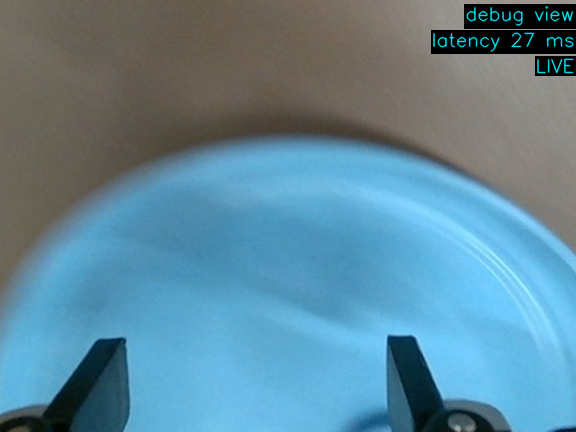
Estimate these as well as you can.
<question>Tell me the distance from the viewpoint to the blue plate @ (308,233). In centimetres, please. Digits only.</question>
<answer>17.8</answer>
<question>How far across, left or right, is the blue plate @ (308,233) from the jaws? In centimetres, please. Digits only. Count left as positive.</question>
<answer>-1.5</answer>
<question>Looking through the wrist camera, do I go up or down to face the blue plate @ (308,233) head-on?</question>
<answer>up</answer>
